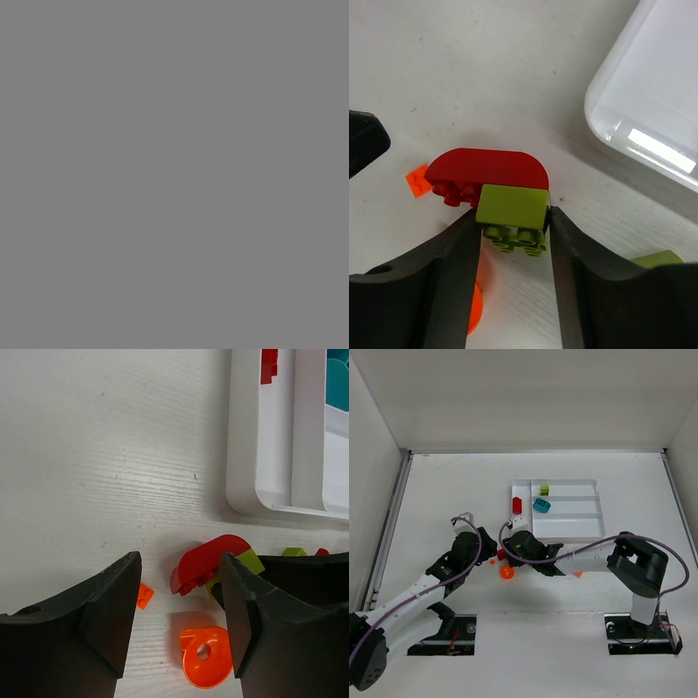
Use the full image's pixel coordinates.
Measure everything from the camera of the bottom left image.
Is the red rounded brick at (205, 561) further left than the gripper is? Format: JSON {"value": false}
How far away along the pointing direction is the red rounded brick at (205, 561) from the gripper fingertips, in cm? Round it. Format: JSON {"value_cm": 3}
